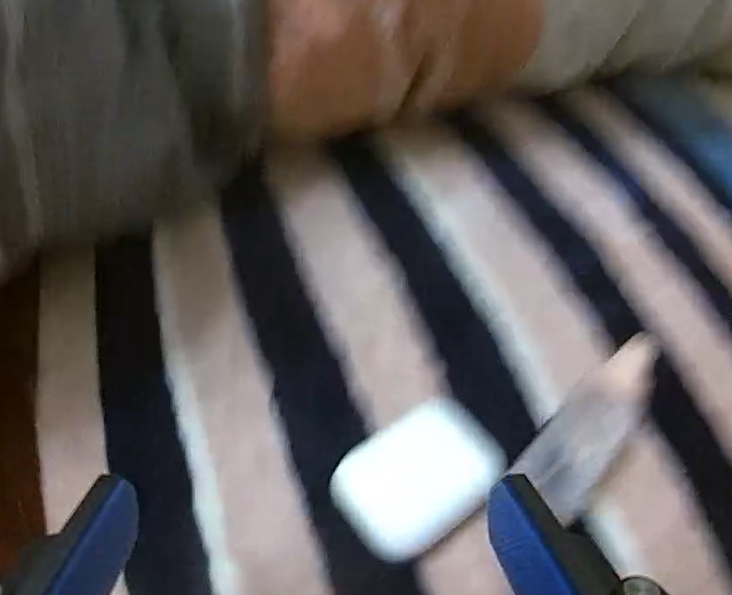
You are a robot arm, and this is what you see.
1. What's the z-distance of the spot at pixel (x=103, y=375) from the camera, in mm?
214 mm, roughly.
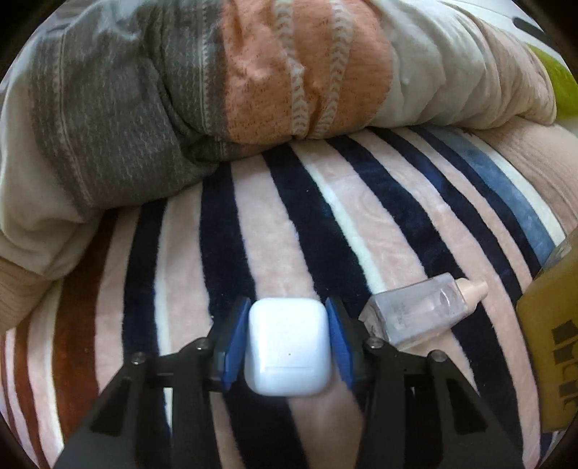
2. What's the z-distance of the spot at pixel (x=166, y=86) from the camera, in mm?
113 mm, roughly.
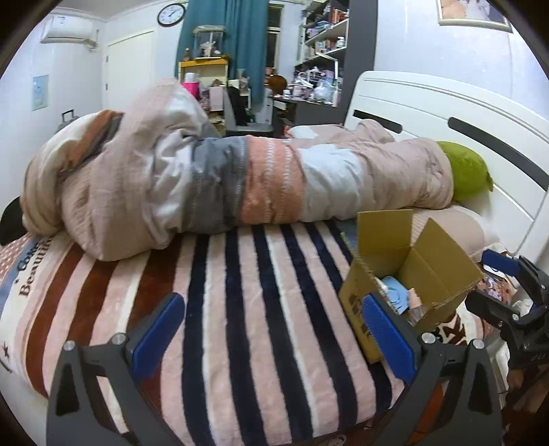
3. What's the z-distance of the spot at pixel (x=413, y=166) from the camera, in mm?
475 mm, roughly.
